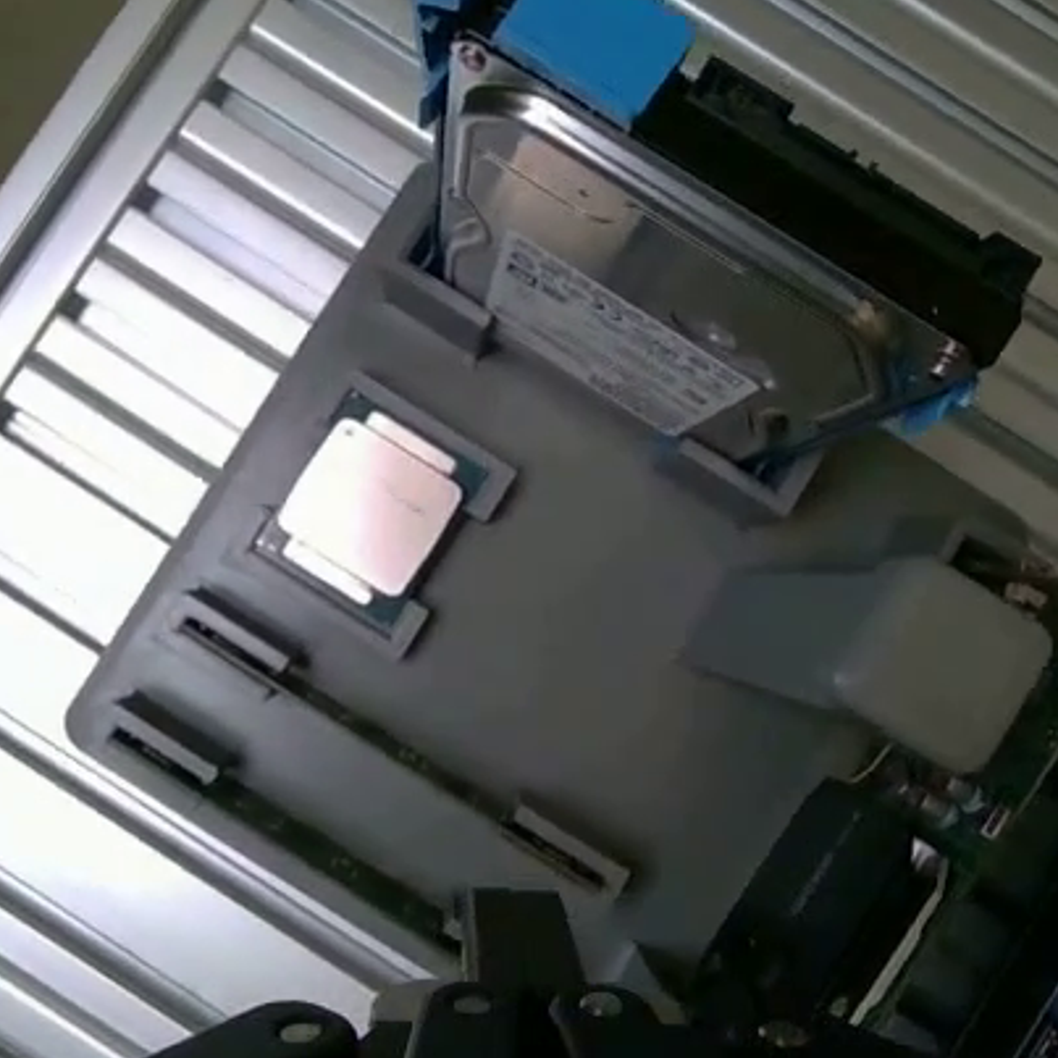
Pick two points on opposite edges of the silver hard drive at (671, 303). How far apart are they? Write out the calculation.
True span ~ 9.6 cm
Edges: (442, 158), (859, 422)
Span in the image = sqrt((859 - 442)**2 + (422 - 158)**2) = 494 px
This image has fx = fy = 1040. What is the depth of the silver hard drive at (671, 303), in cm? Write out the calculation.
Distance = focal length * true span / span in the image = 1040 * 9.6 / 494 = 20.2 cm
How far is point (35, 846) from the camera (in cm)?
30.9
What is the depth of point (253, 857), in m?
0.30
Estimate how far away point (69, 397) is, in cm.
31.7
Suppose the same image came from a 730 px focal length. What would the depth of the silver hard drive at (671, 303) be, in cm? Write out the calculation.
Distance = focal length * true span / span in the image = 730 * 9.6 / 494 = 14.2 cm
